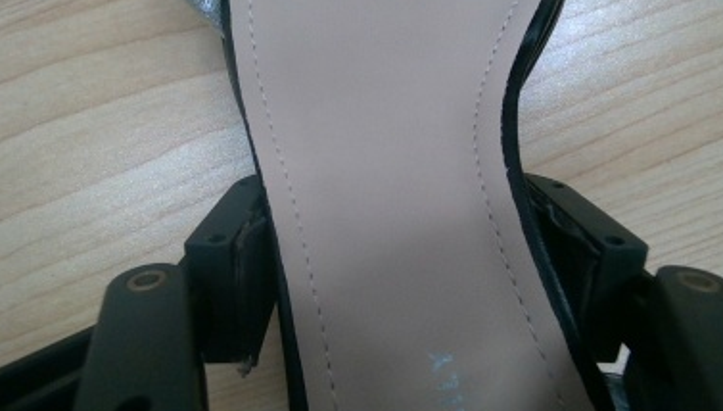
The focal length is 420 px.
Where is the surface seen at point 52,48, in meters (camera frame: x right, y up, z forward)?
(-0.080, 0.041, 0.110)

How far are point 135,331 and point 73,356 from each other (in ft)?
0.048

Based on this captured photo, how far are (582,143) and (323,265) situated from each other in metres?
0.081

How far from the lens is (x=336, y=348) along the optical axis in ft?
0.230

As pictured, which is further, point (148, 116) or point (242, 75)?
point (148, 116)

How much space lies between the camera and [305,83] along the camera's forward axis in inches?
3.15

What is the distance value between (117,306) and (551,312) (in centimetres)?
6.8

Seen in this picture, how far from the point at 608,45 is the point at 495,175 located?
0.066 meters

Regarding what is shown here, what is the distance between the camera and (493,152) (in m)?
0.081

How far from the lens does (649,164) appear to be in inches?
4.36

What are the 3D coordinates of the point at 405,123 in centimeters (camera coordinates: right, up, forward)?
(0.9, 1.7, 8.5)

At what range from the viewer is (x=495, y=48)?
0.089 m

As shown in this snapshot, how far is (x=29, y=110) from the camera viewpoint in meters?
0.109

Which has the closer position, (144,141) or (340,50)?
(340,50)

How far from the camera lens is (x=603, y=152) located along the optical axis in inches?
4.36

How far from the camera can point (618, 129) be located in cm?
11.1

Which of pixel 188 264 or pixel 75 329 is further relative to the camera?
pixel 75 329

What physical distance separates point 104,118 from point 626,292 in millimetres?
126

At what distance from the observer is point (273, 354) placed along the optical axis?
10.8 centimetres

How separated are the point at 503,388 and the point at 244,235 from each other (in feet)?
0.166

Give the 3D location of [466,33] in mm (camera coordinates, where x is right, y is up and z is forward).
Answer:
(23, 37, 90)
